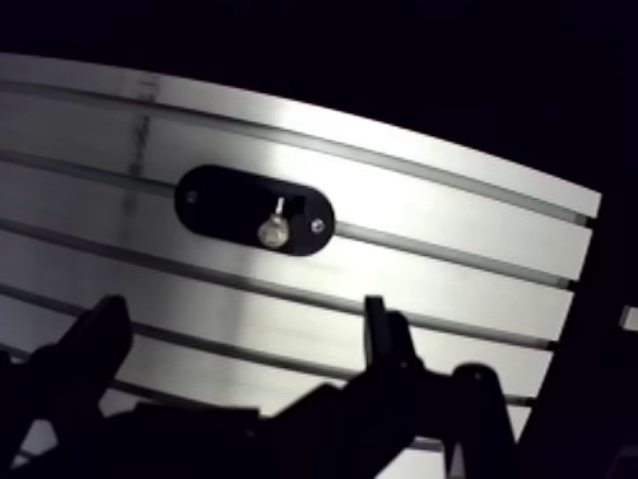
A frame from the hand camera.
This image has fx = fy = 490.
> Pixel (256, 163) is how far from the camera? Write numbers in words.
thirty-one centimetres
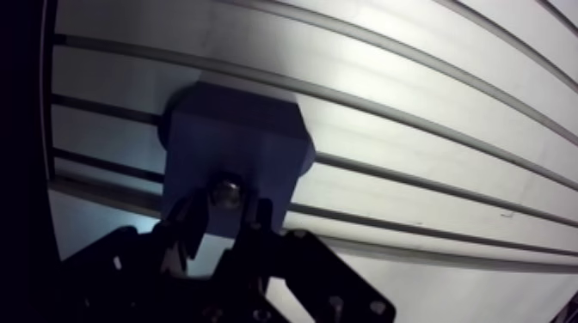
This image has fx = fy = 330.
> Pixel (378, 207) is how far from the camera? Write numbers in words.
twenty-eight centimetres
